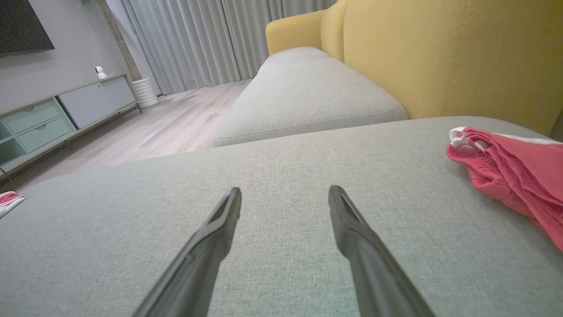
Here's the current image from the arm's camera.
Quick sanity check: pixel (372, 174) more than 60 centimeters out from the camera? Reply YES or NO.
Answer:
NO
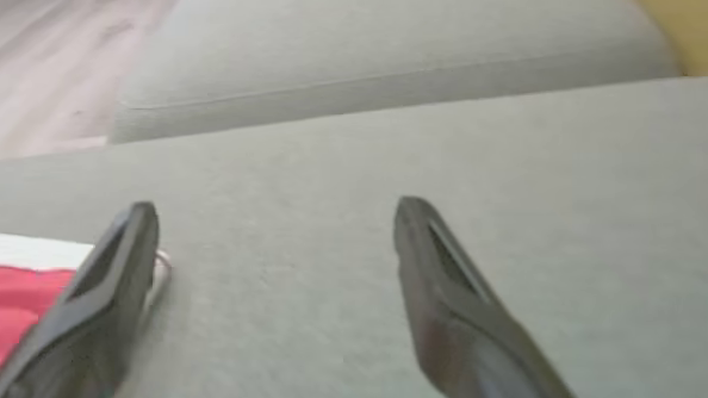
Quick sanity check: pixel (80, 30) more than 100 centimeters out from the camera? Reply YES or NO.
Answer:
YES
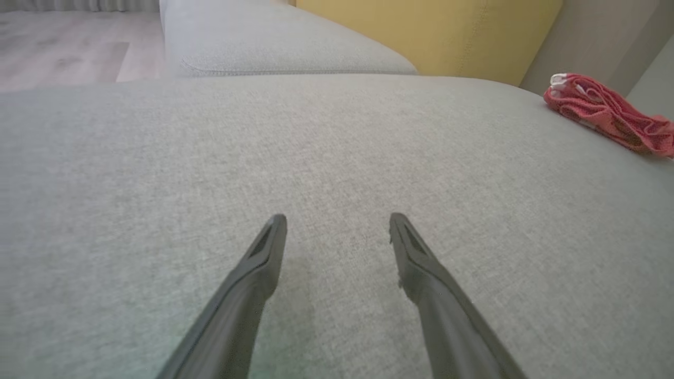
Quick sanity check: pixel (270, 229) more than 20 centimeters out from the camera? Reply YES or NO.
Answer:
NO
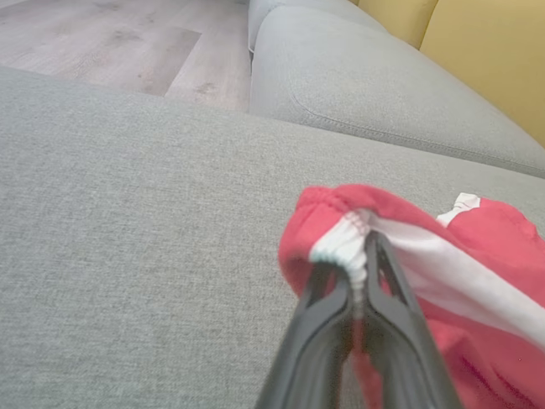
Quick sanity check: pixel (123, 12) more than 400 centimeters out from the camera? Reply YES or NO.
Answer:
NO
